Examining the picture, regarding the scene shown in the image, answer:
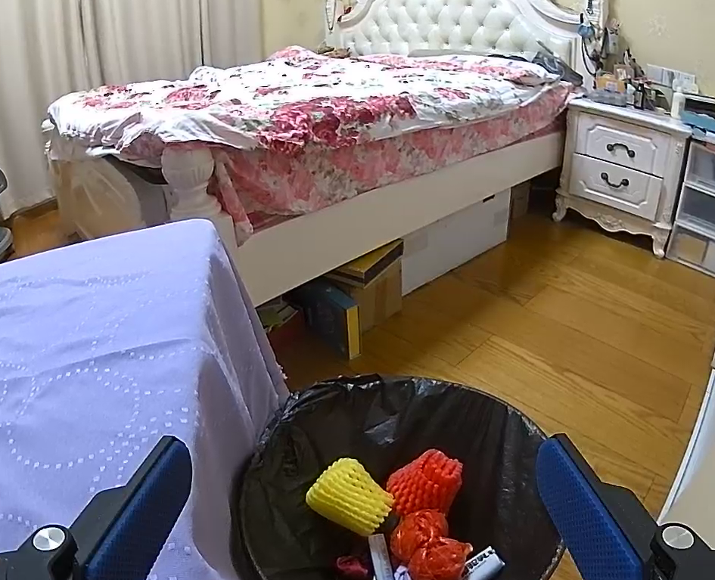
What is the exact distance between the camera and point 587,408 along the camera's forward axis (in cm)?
99.7

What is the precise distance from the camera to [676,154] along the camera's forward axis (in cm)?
142.0

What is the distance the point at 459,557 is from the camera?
315 mm

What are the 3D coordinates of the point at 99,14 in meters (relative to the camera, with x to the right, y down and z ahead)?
(-1.613, -1.754, 2.224)

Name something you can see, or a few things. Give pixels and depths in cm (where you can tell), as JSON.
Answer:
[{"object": "black liner", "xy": [440, 392], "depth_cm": 44.0}, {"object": "yellow foam net", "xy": [349, 498]}, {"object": "floral bed", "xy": [327, 131], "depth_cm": 92.1}, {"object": "white nightstand", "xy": [622, 162], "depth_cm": 159.4}, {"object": "orange-red foam net", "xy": [429, 479]}, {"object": "crumpled orange bag", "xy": [429, 547], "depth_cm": 32.9}]

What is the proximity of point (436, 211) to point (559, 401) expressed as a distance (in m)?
0.637

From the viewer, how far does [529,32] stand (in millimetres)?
1951

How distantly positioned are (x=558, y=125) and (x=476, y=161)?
0.622 m

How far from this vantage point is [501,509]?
36.1 centimetres

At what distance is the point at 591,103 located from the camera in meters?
1.627

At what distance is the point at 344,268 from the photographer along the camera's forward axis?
3.824 feet

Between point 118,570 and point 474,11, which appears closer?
point 118,570

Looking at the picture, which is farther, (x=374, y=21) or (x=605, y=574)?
(x=374, y=21)

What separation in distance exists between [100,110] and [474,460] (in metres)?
1.581

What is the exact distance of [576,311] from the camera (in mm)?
1335

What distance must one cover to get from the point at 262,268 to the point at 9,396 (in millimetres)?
714

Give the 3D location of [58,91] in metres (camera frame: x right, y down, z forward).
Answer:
(-1.836, -1.255, 2.256)

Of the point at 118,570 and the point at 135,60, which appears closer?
the point at 118,570
